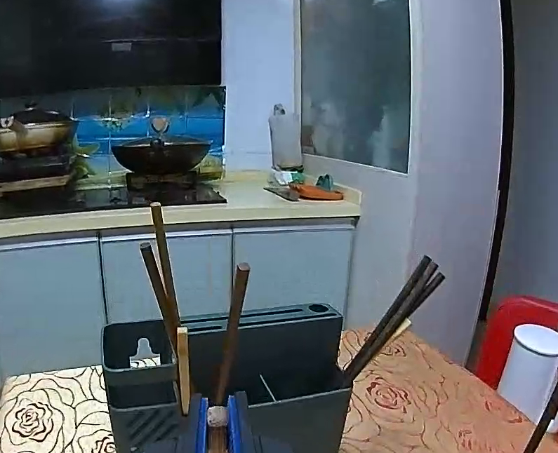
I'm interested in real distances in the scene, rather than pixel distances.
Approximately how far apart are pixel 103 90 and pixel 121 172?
0.337 metres

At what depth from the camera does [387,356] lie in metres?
0.636

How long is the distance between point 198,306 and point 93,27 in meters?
1.044

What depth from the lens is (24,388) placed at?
0.480 metres

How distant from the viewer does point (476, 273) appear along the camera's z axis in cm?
117.4

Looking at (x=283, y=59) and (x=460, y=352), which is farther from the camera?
(x=283, y=59)

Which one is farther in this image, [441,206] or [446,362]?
[441,206]

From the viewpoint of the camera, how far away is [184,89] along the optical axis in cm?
160.2

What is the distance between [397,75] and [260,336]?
94.1 cm

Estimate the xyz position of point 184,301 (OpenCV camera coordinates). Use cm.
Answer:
(-26.7, 21.3, 119.8)

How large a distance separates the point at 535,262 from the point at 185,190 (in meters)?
1.878

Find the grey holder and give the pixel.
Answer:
(283, 398)

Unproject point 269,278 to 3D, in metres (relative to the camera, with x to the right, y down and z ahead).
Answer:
(-0.029, 0.153, 1.270)

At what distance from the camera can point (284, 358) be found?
0.374 metres

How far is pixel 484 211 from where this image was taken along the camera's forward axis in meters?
1.135

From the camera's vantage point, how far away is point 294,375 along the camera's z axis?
38.2 cm

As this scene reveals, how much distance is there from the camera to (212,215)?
1175mm

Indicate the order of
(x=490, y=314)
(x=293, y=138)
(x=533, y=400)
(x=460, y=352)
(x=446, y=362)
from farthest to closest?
(x=490, y=314), (x=293, y=138), (x=460, y=352), (x=533, y=400), (x=446, y=362)
